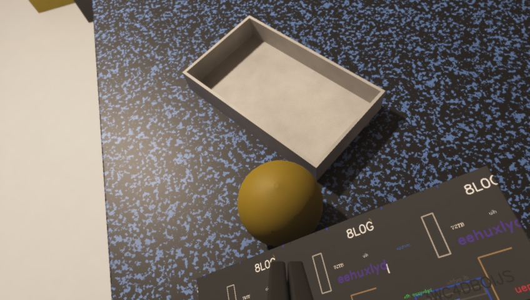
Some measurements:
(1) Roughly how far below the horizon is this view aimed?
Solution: 60°
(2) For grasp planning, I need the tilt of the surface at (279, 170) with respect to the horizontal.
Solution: 24°
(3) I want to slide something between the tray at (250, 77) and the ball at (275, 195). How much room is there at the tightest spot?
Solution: 1.1 centimetres
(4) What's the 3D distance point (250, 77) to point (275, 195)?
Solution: 17.6 centimetres
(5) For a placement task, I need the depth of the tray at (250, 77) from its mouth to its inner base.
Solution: 2.5 centimetres
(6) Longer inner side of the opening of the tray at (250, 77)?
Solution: 16.6 centimetres
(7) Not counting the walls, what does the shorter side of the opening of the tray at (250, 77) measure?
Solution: 9.4 centimetres
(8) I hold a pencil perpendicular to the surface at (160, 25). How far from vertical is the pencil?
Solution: 0°
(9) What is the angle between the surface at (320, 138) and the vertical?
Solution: 90°
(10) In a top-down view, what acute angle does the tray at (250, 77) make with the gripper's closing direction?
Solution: 43°
